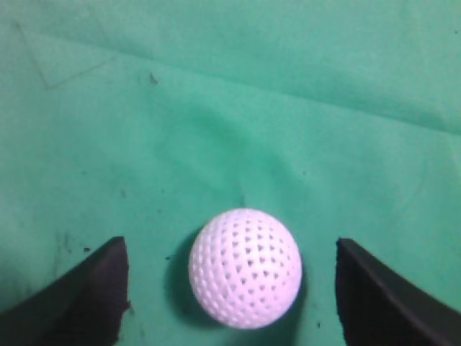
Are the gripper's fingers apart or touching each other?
Apart

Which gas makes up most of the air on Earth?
Nitrogen

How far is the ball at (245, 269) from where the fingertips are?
Around 1.3 centimeters, I'd say.

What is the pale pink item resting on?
A green surface

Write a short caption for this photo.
Dimpled ball between gripper fingers

